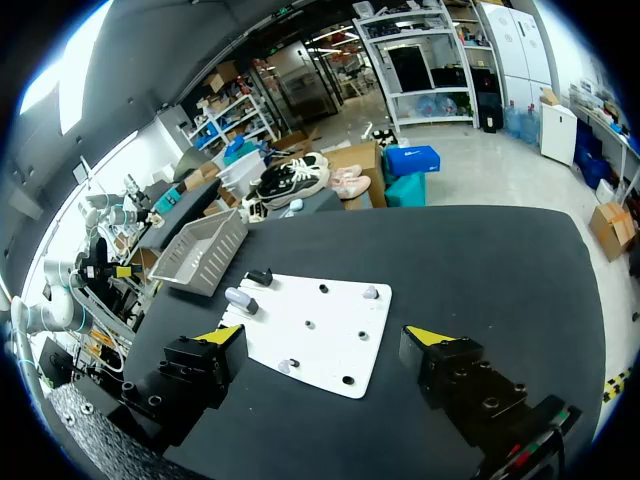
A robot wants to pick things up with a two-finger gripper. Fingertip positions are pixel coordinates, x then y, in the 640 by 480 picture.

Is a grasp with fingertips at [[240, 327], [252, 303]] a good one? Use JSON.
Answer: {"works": false, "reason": "finger_hits_object"}

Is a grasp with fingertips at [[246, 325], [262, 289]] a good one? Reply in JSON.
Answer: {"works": true}

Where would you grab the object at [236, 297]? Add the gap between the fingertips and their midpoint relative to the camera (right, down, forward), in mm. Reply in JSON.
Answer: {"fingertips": [[239, 315], [251, 292]], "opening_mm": 47, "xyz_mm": [-139, 92, 344]}

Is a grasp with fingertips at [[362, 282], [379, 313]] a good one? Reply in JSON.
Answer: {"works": true}

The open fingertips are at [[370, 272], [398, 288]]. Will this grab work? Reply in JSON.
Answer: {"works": false, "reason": "misses"}

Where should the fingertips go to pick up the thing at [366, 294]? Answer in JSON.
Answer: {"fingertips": [[350, 303], [392, 287]]}

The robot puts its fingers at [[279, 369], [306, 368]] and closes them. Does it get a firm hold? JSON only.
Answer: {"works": true}

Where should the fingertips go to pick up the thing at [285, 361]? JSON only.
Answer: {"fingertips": [[275, 362], [313, 376]]}

